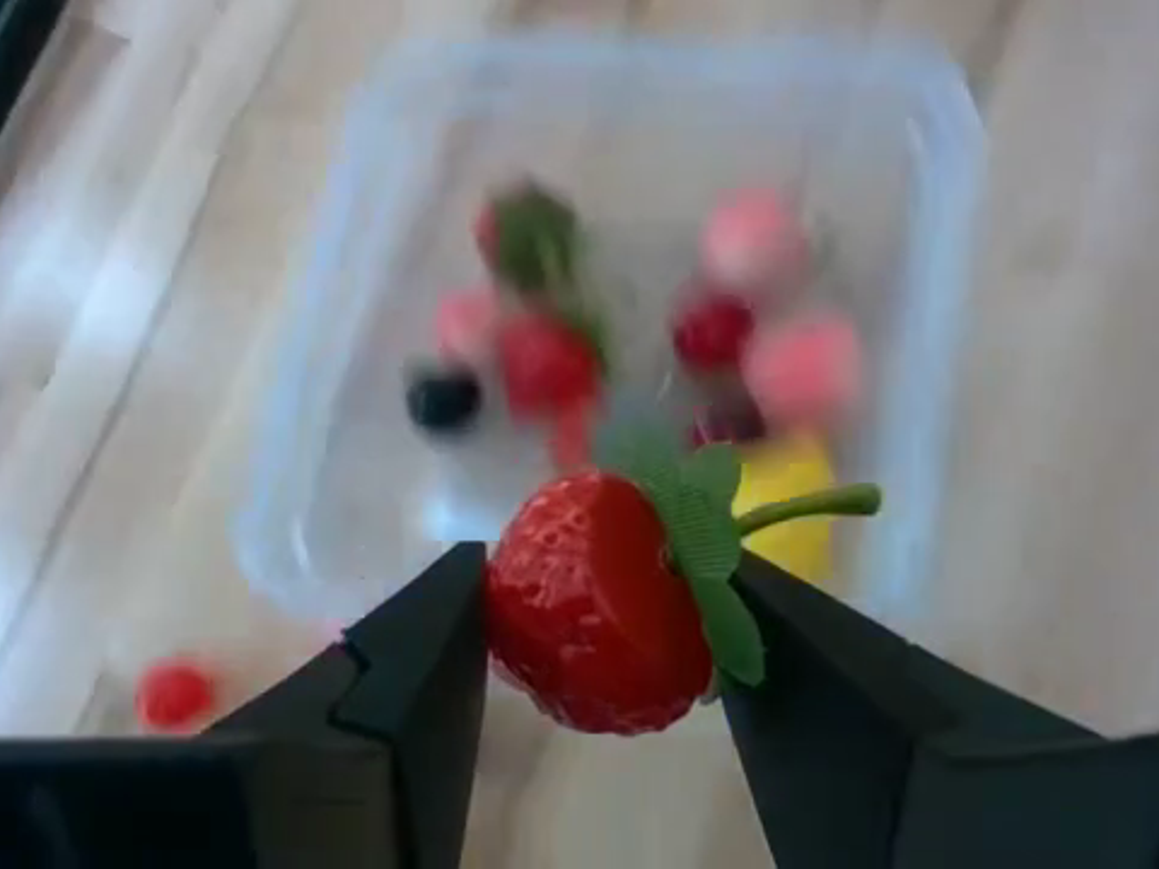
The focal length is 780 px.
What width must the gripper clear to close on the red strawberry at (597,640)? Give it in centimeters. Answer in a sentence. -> Side to side, the width of the red strawberry at (597,640) is about 2.3 cm.
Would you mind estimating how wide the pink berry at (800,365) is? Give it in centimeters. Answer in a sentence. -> For the pink berry at (800,365), the width is 3.2 cm.
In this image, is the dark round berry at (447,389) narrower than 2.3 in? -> Yep.
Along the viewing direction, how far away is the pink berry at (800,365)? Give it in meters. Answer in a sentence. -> From the lens, the pink berry at (800,365) is about 0.216 m away.
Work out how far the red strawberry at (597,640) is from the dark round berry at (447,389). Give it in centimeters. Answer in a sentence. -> The vector from the red strawberry at (597,640) to the dark round berry at (447,389) has a length of 17.8 cm.
